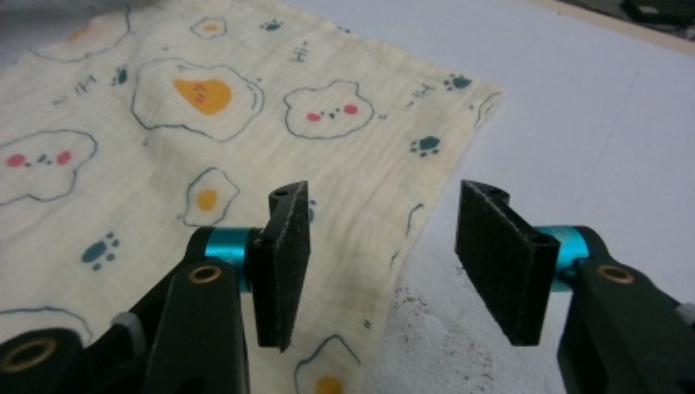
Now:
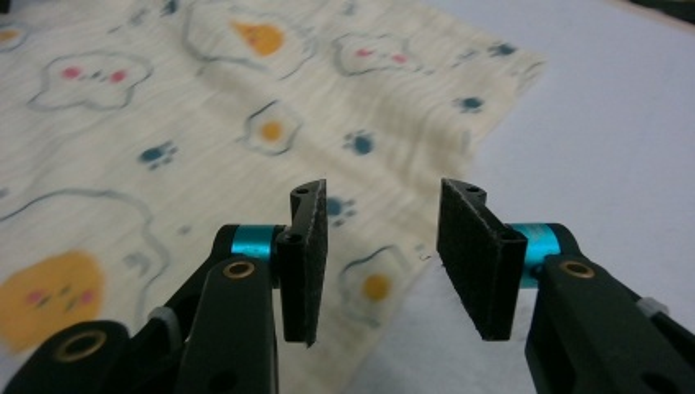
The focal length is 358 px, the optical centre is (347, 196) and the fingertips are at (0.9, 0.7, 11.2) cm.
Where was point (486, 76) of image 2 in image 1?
[443, 112]
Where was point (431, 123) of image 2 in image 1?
[384, 170]
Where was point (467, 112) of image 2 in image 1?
[423, 153]
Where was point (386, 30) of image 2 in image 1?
[337, 74]
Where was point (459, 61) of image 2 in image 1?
[415, 99]
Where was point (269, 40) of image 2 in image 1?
[216, 97]
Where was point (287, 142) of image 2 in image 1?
[224, 210]
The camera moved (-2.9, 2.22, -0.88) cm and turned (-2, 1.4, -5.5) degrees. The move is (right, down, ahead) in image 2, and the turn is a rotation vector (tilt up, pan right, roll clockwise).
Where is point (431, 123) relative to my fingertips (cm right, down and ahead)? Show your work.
Match in image 1: (384, 170)
Lens distortion: small
Corrected for the turn = (384, 170) rotated by (2, -1.4, 5.5) degrees = (378, 161)
Disparity in x = 378 - 431 = -53 px
Pixels from centre = 378 - 347 = 31 px
Depth = (focal length · move right - pixels from centre · move ahead) / disparity = (358 · (-2.9) - 31 · (-0.88)) / (-53) = (-1038.2 - (-27.28)) / (-53) = -1010.92 / (-53) = 19.1 cm
Right of the camera = (x - centre x) · depth / focal length = (431 - 347) · 19.1 / 358 = 4.5 cm
Down from the camera = (y - centre y) · depth / focal length = (123 - 196) · 19.1 / 358 = -3.9 cm
From the fingertips = (right, down, depth) - fingertips = (4.5, -3.9, 19.1) - (0.9, 0.7, 11.2) = (3.6, -4.6, 7.9) cm
Between the fingers? no
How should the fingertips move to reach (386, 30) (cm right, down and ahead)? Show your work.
Match in image 1: (337, 74)
Lens distortion: small
Corrected for the turn = (337, 74) rotated by (2, -1.4, 5.5) degrees = (341, 59)
Disparity in x = 341 - 386 = -45 px
Pixels from centre = 341 - 347 = -6 px
Depth = (focal length · move right - pixels from centre · move ahead) / disparity = (358 · (-2.9) - (-6) · (-0.88)) / (-45) = (-1038.2 - 5.28) / (-45) = -1043.48 / (-45) = 23.2 cm
Right of the camera = (x - centre x) · depth / focal length = (386 - 347) · 23.2 / 358 = 2.5 cm
Down from the camera = (y - centre y) · depth / focal length = (30 - 196) · 23.2 / 358 = -10.8 cm
From the fingertips = (right, down, depth) - fingertips = (2.5, -10.8, 23.2) - (0.9, 0.7, 11.2) = (1.6, -11.5, 12.0) cm
Between the fingers? no
